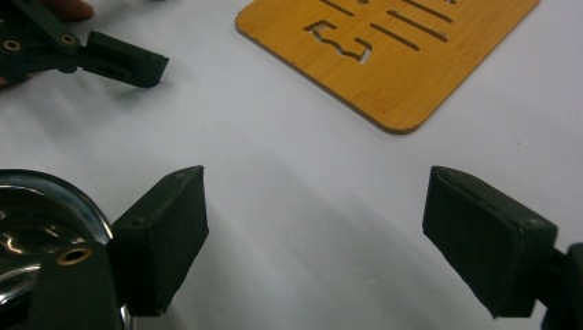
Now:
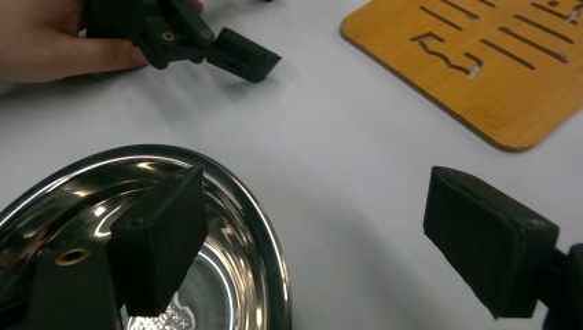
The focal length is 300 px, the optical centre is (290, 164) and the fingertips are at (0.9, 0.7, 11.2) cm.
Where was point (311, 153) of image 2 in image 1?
[206, 157]
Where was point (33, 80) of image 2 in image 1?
out of view
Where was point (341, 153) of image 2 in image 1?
[237, 153]
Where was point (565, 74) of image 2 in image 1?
[446, 53]
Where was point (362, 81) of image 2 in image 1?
[257, 76]
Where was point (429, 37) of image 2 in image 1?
[322, 25]
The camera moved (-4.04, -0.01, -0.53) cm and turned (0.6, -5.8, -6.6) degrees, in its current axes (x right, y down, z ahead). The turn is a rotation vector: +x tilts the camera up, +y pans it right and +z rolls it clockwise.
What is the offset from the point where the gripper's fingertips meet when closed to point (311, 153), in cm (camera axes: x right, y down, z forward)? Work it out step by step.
Match in image 1: (206, 157)
Lens distortion: small
Without the rotation = (206, 157) rotated by (-0.6, 5.8, 6.6) degrees = (239, 153)
Parallax in x = 239 - 311 = -72 px
Pixels from centre = 239 - 290 = -51 px
Depth = (focal length * move right - pixels from centre * move ahead) / parallax = (300 * (-4.04) - (-51) * (-0.53)) / (-72) = (-1212 - 27.03) / (-72) = -1239.03 / (-72) = 17.2 cm
Right of the camera = (x - centre x) * depth / focal length = (311 - 290) * 17.2 / 300 = 1.2 cm
Down from the camera = (y - centre y) * depth / focal length = (153 - 164) * 17.2 / 300 = -0.6 cm
Offset = (right, down, depth) - fingertips = (1.2, -0.6, 17.2) - (0.9, 0.7, 11.2) = (0.3, -1.3, 6.0) cm
Would closing now pinch that exact spot? no
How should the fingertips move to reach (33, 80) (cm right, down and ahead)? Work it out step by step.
Match in image 1: out of view, so can't triangulate
Estimated depth ~ 19.8 cm
Right of the camera ~ -17.2 cm
Down from the camera ~ -5.6 cm
Offset = (right, down, depth) - fingertips = (-17.2, -5.6, 19.8) - (0.9, 0.7, 11.2) = (-18.1, -6.3, 8.6) cm
Would closing now pinch that exact spot? no
